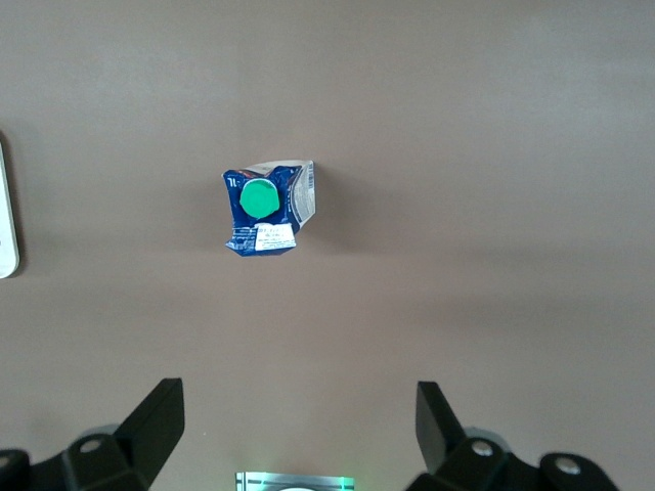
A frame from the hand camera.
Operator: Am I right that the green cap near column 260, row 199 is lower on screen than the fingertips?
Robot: no
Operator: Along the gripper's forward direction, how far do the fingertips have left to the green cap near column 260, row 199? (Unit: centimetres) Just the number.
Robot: 18.5
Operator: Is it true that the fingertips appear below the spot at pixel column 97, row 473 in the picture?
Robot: no
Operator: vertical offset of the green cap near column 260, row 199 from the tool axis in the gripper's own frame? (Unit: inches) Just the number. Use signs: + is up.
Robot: 3.1
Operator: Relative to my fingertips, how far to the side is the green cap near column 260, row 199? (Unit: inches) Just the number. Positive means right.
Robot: -1.8
